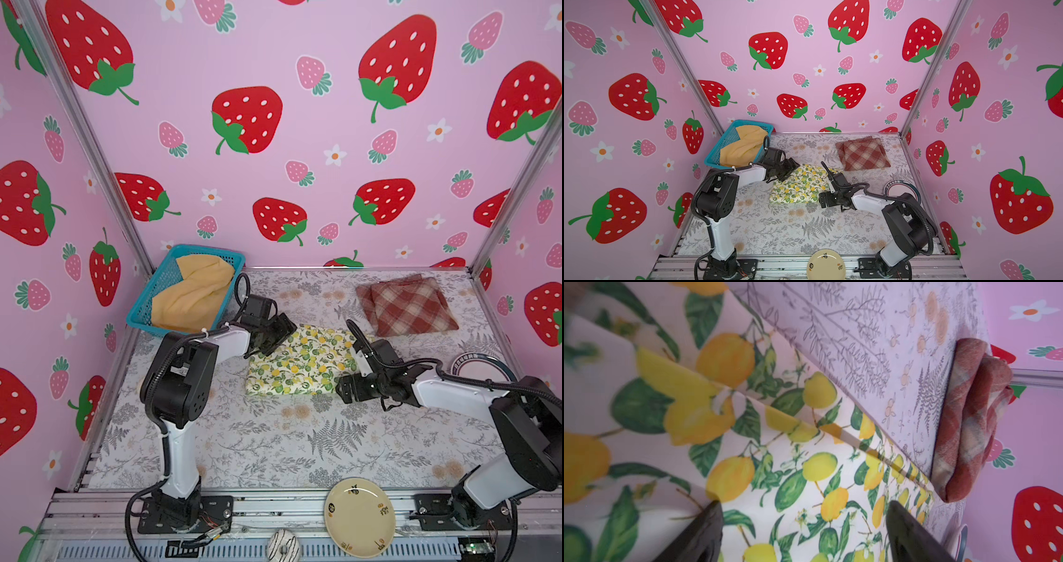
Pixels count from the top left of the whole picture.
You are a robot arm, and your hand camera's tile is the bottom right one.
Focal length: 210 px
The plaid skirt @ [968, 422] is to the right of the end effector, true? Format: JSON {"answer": true}
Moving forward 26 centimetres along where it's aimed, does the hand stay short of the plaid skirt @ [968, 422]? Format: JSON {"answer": false}
